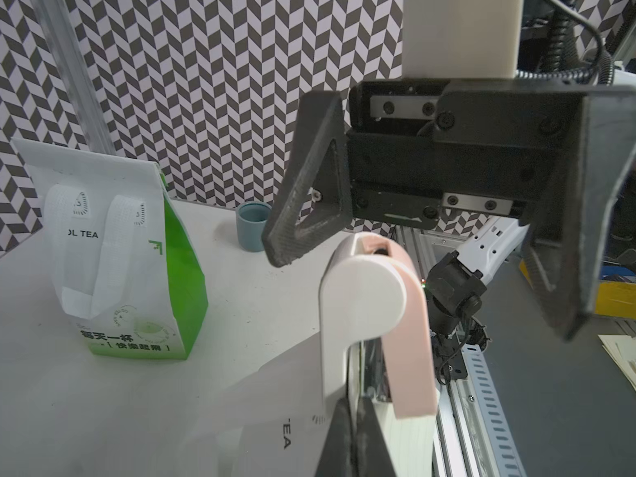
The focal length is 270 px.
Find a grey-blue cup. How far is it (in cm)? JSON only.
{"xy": [252, 226], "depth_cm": 53.8}
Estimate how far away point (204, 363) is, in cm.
39.6
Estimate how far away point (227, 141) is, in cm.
64.2
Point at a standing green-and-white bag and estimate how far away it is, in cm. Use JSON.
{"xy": [124, 258], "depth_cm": 29.3}
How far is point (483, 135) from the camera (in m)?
0.119
